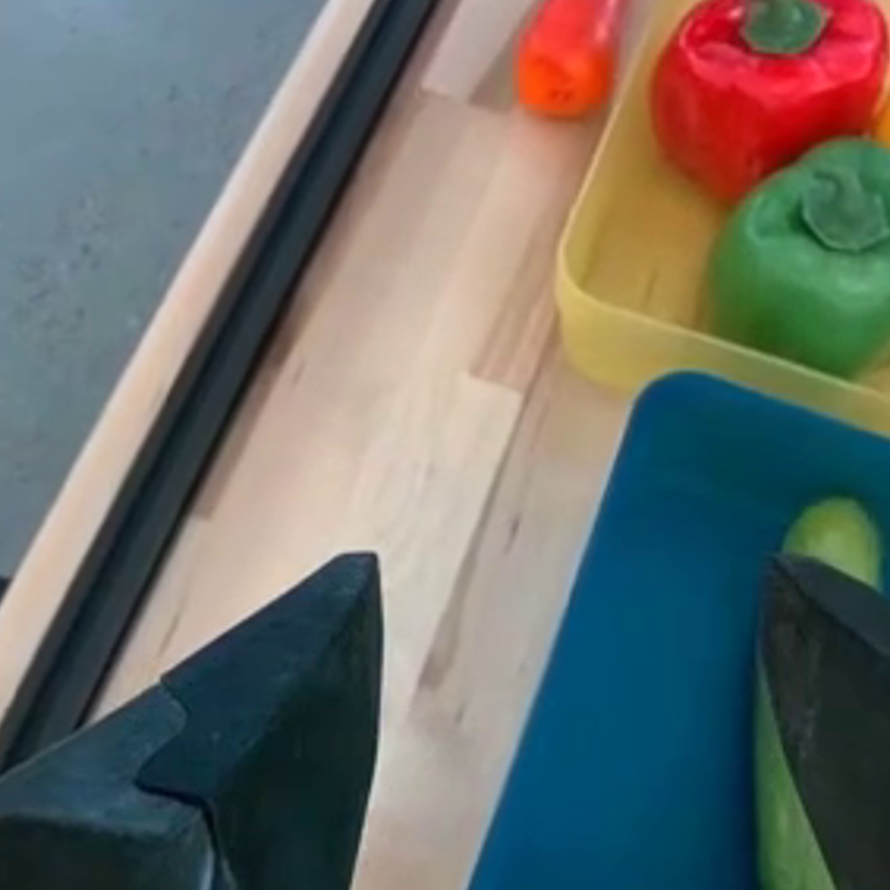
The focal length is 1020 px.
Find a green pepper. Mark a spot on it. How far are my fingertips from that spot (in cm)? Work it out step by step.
Where the fingertips would meet: at (573, 606), depth ≈ 11.0 cm
Green pepper: at (841, 253), depth ≈ 32.6 cm
Forward = object depth - fingertip depth = 32.6 - 11.0 = 21.6 cm
Right of the fingertips ≈ 10.6 cm
Down from the fingertips ≈ -7.5 cm
Straight-line distance = √(forward² + right² + down²) = √(21.6² + 10.6² + (-7.5)²) = 25.2 cm
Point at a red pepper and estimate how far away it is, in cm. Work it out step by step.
Pixel: (768, 67)
Edge pixels: (656, 132), (880, 10)
Span in pixels = √((880 - 656)² + (132 - 10)²) = 255 px
Real span ≈ 8.8 cm
Depth = focal length · real span / span in pixels = 1020 · 8.8 / 255 = 35.2 cm
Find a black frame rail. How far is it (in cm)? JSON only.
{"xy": [250, 294], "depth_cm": 37.6}
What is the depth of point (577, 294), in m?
0.331
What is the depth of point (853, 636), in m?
0.084
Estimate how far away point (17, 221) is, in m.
1.385
